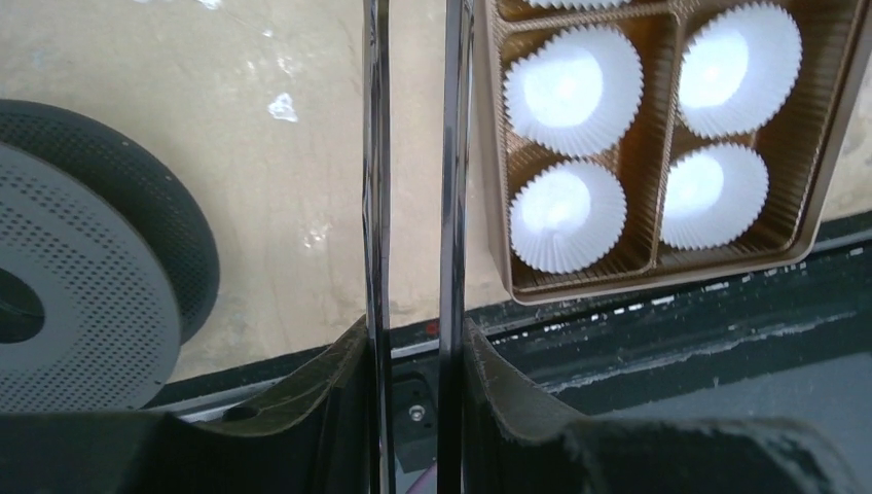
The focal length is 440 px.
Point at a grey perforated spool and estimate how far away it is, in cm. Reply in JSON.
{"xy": [95, 362], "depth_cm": 26.6}
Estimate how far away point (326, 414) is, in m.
0.071
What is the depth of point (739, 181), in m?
0.296
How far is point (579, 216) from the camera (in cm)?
30.4
